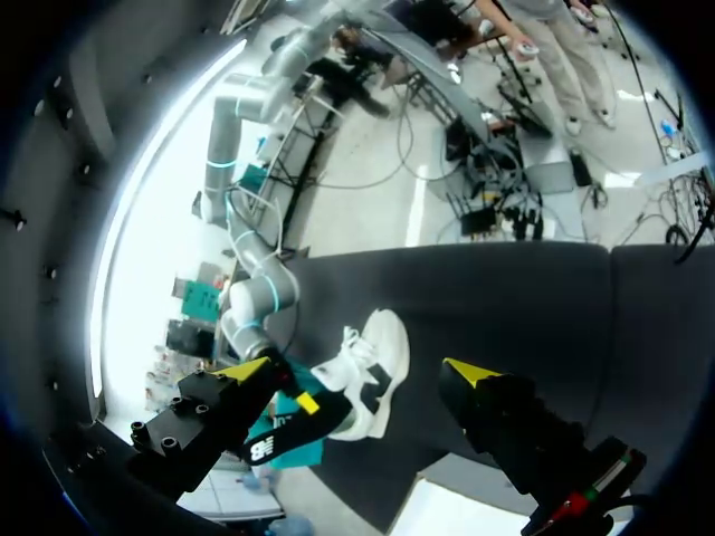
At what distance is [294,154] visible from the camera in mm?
3433

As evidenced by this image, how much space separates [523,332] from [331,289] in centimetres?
54.8

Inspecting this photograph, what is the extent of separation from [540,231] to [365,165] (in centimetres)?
196.4

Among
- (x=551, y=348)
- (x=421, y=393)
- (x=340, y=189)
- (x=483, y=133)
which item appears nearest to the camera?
(x=551, y=348)

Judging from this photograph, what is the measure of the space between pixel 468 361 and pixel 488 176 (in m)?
1.091

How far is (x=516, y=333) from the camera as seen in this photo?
0.987 ft

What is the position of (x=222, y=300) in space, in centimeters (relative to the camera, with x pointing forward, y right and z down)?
(235.6, -153.4, 31.0)

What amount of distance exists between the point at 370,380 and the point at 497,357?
232mm

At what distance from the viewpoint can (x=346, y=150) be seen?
9.291 ft

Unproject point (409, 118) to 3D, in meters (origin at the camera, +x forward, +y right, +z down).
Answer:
(2.009, 0.528, -1.592)

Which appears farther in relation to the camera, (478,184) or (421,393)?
(478,184)

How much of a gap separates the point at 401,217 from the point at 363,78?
3.401 meters

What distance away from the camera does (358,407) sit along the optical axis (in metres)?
0.392

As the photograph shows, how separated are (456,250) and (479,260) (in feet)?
0.188

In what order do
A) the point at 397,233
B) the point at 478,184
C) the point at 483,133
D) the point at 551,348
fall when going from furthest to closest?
the point at 397,233
the point at 478,184
the point at 483,133
the point at 551,348

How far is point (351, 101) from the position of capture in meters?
3.450

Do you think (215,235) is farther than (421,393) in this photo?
Yes

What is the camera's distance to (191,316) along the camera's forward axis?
2.240m

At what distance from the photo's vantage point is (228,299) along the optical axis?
2.309 meters

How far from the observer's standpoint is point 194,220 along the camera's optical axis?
8.252ft

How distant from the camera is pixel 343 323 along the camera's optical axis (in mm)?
630

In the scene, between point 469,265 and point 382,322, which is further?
point 382,322

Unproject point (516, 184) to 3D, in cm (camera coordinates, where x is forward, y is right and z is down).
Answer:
(90.4, 77.5, -43.5)
